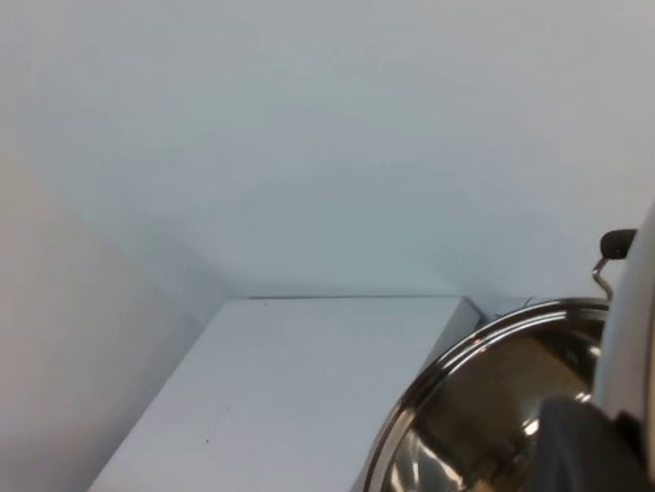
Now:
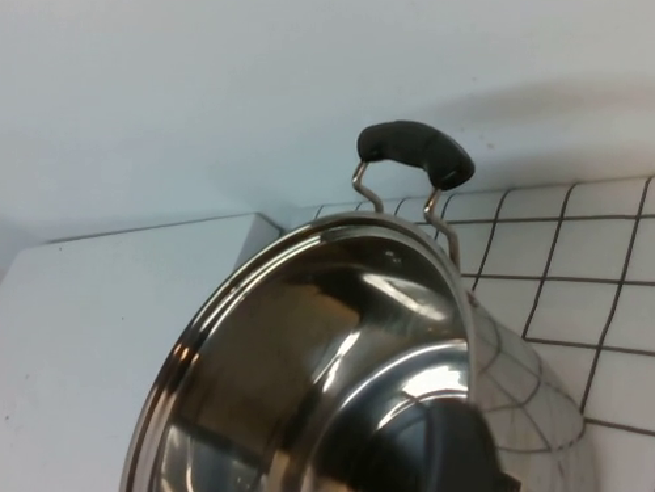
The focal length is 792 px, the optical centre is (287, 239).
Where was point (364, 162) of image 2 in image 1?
[606, 258]
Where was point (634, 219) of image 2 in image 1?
out of view
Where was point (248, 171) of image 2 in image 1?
[468, 258]
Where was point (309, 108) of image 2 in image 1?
[544, 211]
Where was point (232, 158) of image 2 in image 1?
[457, 244]
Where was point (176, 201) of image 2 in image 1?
[390, 276]
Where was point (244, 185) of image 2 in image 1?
[460, 270]
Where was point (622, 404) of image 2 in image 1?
out of view
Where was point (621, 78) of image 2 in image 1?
out of view
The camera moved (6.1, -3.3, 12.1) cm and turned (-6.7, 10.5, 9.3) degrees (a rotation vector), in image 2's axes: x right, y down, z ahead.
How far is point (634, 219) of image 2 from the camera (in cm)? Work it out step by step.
Same point in image 1: out of view, so can't triangulate
Depth ≈ 46.0 cm
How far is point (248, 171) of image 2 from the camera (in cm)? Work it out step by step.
Same point in image 1: (468, 258)
Lens distortion: small
With the camera's turn undone = (468, 258) rotated by (6.7, -10.5, -9.3) degrees = (314, 149)
Disparity in x = 314 − 248 = 66 px
Pixels from centre = 314 − 287 = 27 px
Depth = (focal length × move right − pixels from centre × move ahead) ÷ disparity = (792 × 6.1 − 27 × 12.1) ÷ 66 = (4831.2 − 326.7) ÷ 66 = 4504.5 ÷ 66 = 68.2 cm
